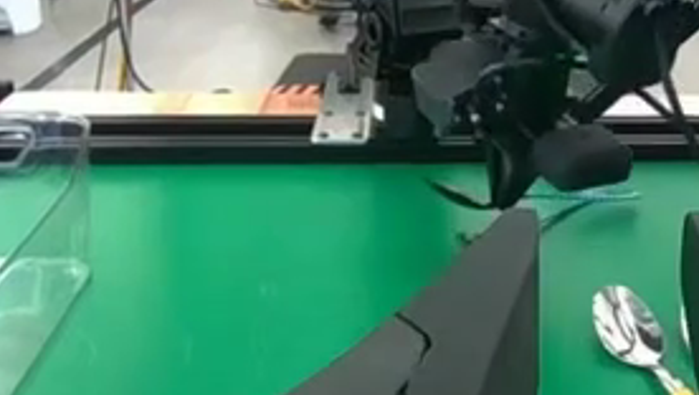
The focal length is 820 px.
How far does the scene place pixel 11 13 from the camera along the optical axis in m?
3.85

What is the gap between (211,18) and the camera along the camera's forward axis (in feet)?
13.30

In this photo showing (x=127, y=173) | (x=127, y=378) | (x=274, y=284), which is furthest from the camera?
(x=127, y=173)

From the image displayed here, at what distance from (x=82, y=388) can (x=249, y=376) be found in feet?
0.29

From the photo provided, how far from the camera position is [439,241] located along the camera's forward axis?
635 mm

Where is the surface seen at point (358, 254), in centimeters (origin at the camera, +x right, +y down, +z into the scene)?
(1.0, 4.1, 62.3)

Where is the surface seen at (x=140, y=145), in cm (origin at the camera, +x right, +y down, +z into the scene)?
(-17.7, -4.8, 77.7)

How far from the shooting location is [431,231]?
64.7 cm

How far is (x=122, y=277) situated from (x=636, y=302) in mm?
348

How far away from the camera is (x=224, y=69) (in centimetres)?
342.8

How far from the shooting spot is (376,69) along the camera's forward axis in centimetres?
74.0

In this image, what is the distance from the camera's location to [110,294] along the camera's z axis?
0.60 metres

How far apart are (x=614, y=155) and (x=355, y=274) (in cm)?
20.4

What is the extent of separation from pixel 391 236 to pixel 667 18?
0.932ft

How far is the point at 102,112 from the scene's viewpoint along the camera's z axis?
862 mm

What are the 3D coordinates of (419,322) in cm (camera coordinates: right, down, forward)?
(0.6, 1.1, 7.4)

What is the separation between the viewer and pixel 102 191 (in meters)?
0.73

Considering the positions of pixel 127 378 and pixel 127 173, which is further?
pixel 127 173

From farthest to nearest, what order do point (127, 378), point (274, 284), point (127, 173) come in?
point (127, 173), point (274, 284), point (127, 378)

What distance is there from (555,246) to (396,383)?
1.882 feet

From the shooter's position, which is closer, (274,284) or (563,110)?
(563,110)

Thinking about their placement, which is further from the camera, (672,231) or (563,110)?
(672,231)

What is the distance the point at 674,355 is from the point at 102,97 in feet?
2.10
